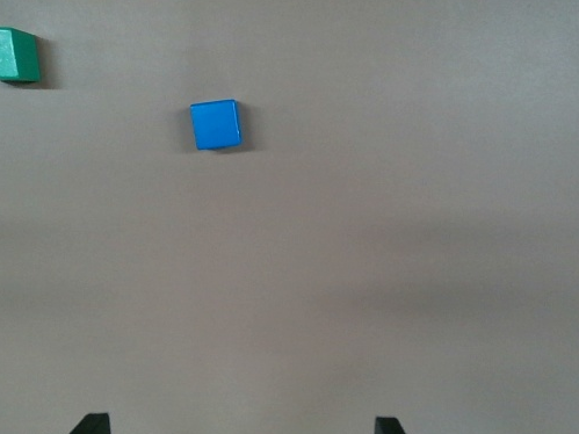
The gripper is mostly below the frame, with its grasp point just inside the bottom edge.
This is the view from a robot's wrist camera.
move needed by the fingertips to reach the blue cube at <216, 122>, gripper frame
1) 5.3 centimeters to the left, 17.7 centimeters up, 35.8 centimeters forward
2) 5.3 centimeters to the left, 17.7 centimeters down, 35.8 centimeters forward
3) 5.3 centimeters to the right, 17.7 centimeters up, 35.8 centimeters forward
4) 5.3 centimeters to the right, 17.7 centimeters down, 35.8 centimeters forward
1

